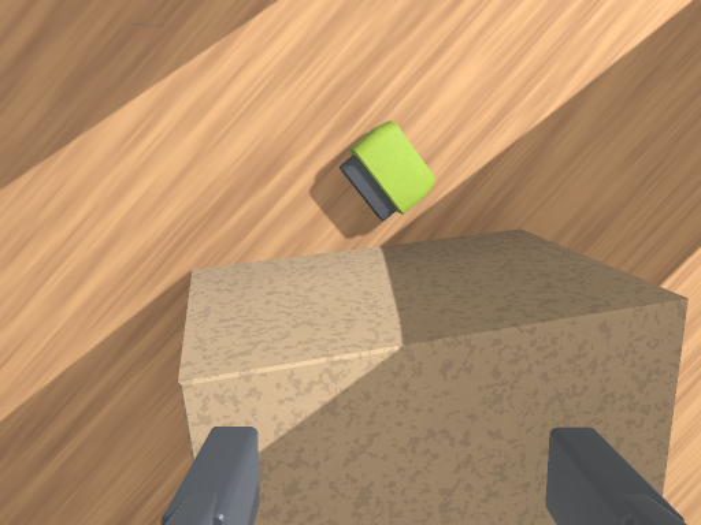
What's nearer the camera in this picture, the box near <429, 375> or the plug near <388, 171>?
box
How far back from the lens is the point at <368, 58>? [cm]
20.5
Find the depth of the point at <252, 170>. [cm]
20.7
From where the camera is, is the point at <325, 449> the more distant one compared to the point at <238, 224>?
no
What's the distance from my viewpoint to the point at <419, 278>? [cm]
18.5
